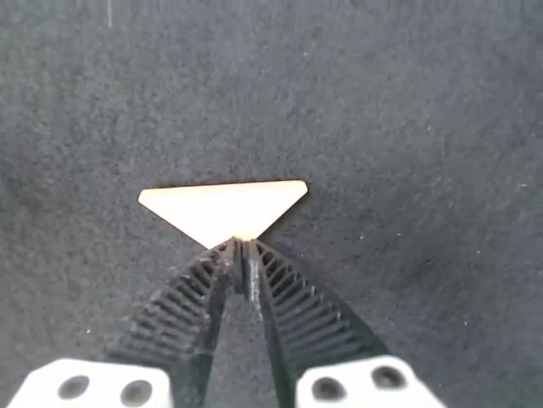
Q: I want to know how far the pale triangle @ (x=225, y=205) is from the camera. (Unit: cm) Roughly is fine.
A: About 11 cm.
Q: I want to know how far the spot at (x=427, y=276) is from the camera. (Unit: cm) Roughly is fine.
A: About 13 cm.
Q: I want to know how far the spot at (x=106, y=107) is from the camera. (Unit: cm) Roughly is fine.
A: About 11 cm.
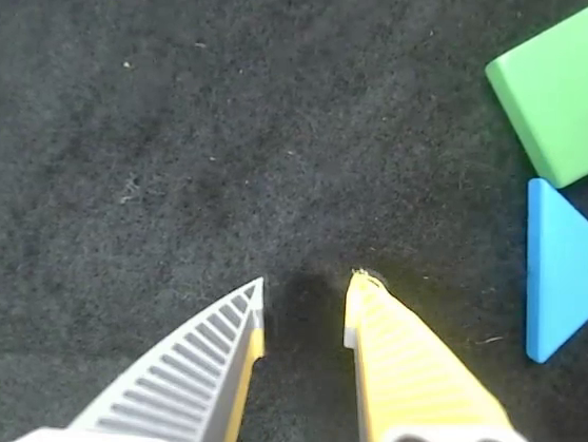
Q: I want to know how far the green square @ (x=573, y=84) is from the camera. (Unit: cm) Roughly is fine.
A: About 11 cm.
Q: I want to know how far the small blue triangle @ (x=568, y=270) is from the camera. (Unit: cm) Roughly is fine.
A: About 12 cm.
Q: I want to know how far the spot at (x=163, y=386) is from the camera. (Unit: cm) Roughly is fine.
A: About 9 cm.
